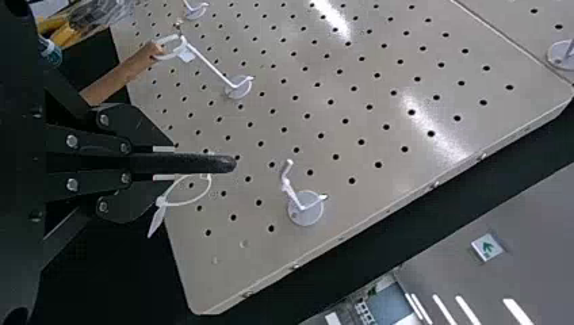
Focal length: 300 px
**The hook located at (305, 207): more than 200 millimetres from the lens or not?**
yes

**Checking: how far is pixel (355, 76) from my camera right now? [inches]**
12.8

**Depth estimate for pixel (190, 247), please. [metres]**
0.293

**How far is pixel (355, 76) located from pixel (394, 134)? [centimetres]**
8.3

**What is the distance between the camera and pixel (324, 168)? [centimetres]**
29.0

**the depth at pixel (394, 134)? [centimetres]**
28.6

